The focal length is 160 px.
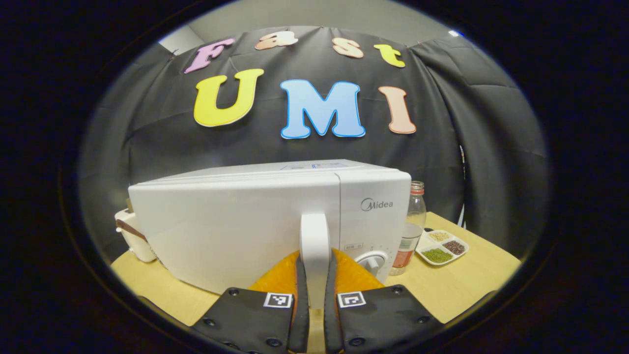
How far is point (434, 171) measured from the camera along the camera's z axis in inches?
26.02

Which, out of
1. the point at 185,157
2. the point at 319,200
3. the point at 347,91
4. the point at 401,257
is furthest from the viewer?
the point at 347,91

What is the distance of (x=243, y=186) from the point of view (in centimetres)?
14.5

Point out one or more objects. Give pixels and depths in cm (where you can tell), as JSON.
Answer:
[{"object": "white microwave oven", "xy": [236, 221], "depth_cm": 14.9}, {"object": "clear bottle", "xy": [412, 221]}, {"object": "white container", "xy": [132, 236]}, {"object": "wooden table", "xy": [462, 285]}]

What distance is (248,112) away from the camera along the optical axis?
0.560m

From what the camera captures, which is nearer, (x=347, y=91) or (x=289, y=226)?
(x=289, y=226)

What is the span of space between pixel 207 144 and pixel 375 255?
69.3 centimetres

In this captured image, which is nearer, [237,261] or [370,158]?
[237,261]

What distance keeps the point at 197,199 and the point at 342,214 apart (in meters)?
0.160

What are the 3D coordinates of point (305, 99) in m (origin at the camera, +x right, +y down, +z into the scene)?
(-0.033, -0.389, 0.587)

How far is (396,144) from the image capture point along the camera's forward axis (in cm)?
64.7

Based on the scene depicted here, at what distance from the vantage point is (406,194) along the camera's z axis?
0.484 ft

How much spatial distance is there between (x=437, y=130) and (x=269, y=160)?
0.924 m

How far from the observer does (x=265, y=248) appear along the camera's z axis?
155 millimetres

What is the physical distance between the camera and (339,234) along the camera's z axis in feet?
0.493

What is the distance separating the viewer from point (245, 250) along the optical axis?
0.511 feet

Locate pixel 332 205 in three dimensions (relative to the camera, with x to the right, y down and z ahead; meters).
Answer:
(0.019, 0.028, 0.145)

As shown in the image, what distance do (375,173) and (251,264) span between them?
0.192 meters
